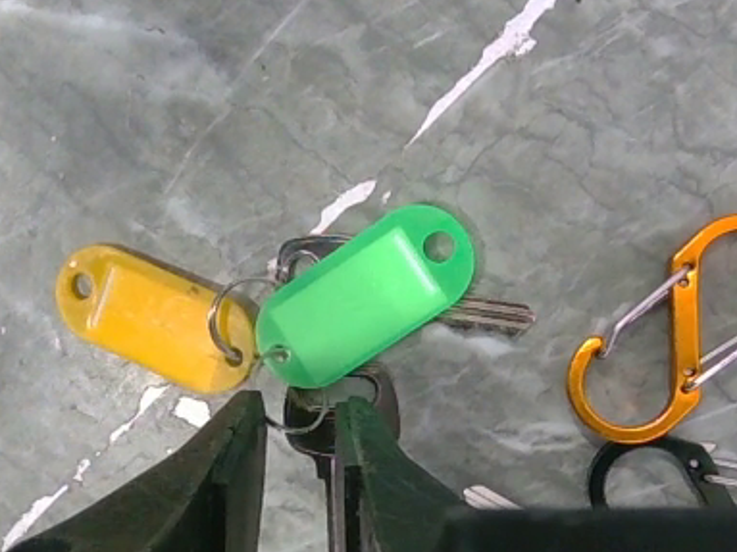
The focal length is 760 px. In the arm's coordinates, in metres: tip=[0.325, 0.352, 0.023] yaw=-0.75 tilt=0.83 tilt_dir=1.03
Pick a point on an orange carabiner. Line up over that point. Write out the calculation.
Orange carabiner: at (691, 370)
Going straight down, the gripper lands at: (320, 395)
Error right in the image ≈ 0.071 m
Error up in the image ≈ 0.007 m
Image right, in the arm's axes = (cos(yaw), sin(yaw)) = (cos(-0.75), sin(-0.75)) = (0.732, -0.682)
Image up, in the arm's axes = (-sin(yaw), cos(yaw)) = (0.682, 0.732)
Move = error right × image right + error up × image up = 0.071 × (0.732, -0.682) + 0.007 × (0.682, 0.732) = (0.057, -0.043) m
Target = tip + move = (0.325, 0.352) + (0.057, -0.043) = (0.382, 0.309) m
Distance to move = √(0.057² + (-0.043)²) = 0.071 m
Lined up to begin with (within 0.02 m)? 0.071 ≥ 0.02, so no
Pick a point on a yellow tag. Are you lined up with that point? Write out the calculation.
Yellow tag: at (127, 302)
Going straight down, the gripper lands at: (320, 395)
Error right in the image ≈ -0.044 m
Error up in the image ≈ 0.018 m
Image right, in the arm's axes = (cos(yaw), sin(yaw)) = (cos(-0.75), sin(-0.75)) = (0.732, -0.682)
Image up, in the arm's axes = (-sin(yaw), cos(yaw)) = (0.682, 0.732)
Move = error right × image right + error up × image up = -0.044 × (0.732, -0.682) + 0.018 × (0.682, 0.732) = (-0.020, 0.043) m
Target = tip + move = (0.325, 0.352) + (-0.020, 0.043) = (0.305, 0.395) m
Distance to move = √((-0.020)² + 0.043²) = 0.047 m
Lined up (within 0.02 m)? 0.047 ≥ 0.02, so no
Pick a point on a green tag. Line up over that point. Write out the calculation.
Green tag: at (410, 264)
Going straight down, the gripper lands at: (320, 395)
Error right in the image ≈ 0.018 m
Error up in the image ≈ 0.026 m
Image right, in the arm's axes = (cos(yaw), sin(yaw)) = (cos(-0.75), sin(-0.75)) = (0.732, -0.682)
Image up, in the arm's axes = (-sin(yaw), cos(yaw)) = (0.682, 0.732)
Move = error right × image right + error up × image up = 0.018 × (0.732, -0.682) + 0.026 × (0.682, 0.732) = (0.031, 0.007) m
Target = tip + move = (0.325, 0.352) + (0.031, 0.007) = (0.356, 0.359) m
Distance to move = √(0.031² + 0.007²) = 0.032 m
Lined up to begin with (within 0.02 m)? 0.032 ≥ 0.02, so no
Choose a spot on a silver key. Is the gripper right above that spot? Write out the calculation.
Silver key: at (495, 316)
Going straight down, the gripper lands at: (320, 395)
Error right in the image ≈ 0.035 m
Error up in the image ≈ 0.016 m
Image right, in the arm's axes = (cos(yaw), sin(yaw)) = (cos(-0.75), sin(-0.75)) = (0.732, -0.682)
Image up, in the arm's axes = (-sin(yaw), cos(yaw)) = (0.682, 0.732)
Move = error right × image right + error up × image up = 0.035 × (0.732, -0.682) + 0.016 × (0.682, 0.732) = (0.037, -0.012) m
Target = tip + move = (0.325, 0.352) + (0.037, -0.012) = (0.362, 0.340) m
Distance to move = √(0.037² + (-0.012)²) = 0.039 m
Lined up (within 0.02 m)? 0.039 ≥ 0.02, so no
